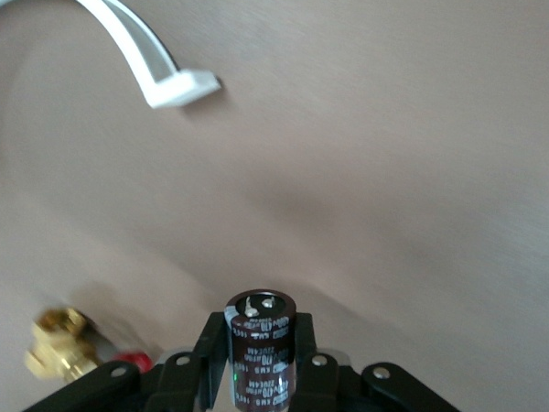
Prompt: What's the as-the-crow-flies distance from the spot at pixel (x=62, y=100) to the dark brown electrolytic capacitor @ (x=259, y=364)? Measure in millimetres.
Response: 171 millimetres

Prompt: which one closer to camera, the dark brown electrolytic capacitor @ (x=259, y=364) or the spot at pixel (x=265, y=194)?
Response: The dark brown electrolytic capacitor @ (x=259, y=364)

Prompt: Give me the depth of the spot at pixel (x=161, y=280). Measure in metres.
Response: 0.206 metres

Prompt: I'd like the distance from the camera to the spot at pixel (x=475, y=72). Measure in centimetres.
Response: 14.9 centimetres

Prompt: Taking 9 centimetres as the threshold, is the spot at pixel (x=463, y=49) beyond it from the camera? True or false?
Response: True

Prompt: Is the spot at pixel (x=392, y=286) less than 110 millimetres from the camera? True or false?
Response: False

